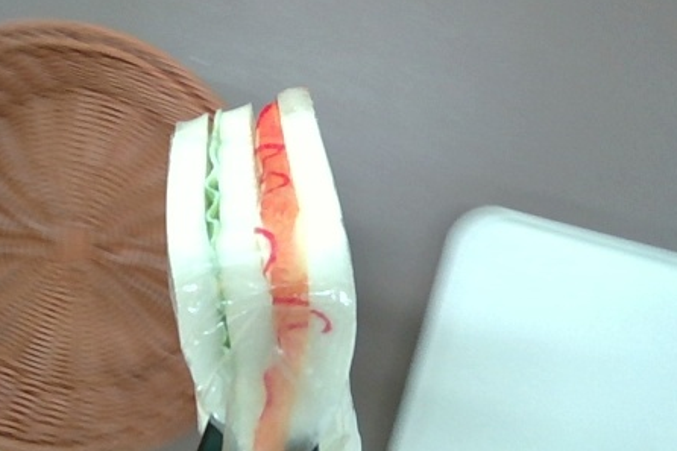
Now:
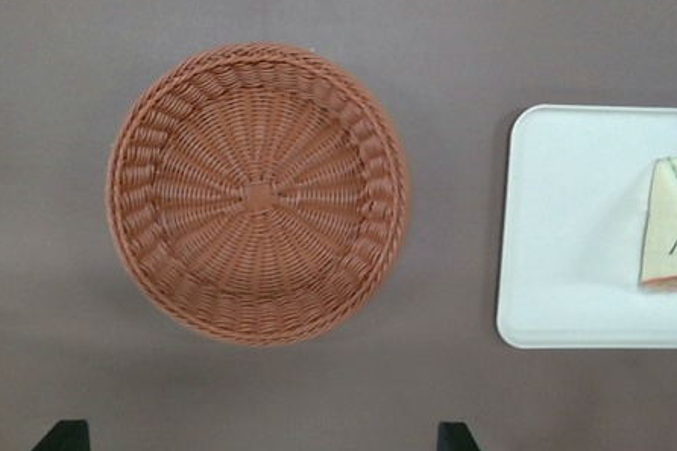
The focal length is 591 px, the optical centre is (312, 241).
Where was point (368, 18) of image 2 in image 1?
[280, 35]
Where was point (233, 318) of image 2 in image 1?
out of view
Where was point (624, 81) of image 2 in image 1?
[626, 201]
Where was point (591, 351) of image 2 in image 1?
out of view
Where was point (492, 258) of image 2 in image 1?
[389, 406]
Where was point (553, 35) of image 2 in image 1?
[536, 115]
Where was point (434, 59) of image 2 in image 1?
[362, 111]
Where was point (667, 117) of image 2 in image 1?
out of view
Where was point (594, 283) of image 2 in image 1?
out of view
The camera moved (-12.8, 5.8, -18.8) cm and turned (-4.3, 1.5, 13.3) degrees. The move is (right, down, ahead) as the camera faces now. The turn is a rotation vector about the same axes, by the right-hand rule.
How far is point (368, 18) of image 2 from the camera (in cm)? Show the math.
In image 1: (280, 35)
Lens distortion: small
Without the rotation = (280, 35) rotated by (4.3, -1.5, -13.3) degrees = (210, -1)
Disparity in x = 210 - 368 = -158 px
Pixels from centre = 210 - 312 = -102 px
Depth = (focal length × move right - pixels from centre × move ahead) / disparity = (591 × (-12.8) - (-102) × (-18.8)) / (-158) = (-7564.8 - 1917.6) / (-158) = -9482.4 / (-158) = 60.0 cm
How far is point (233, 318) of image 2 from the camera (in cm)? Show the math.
In image 1: out of view, so can't triangulate
Estimated depth ≈ 60.9 cm
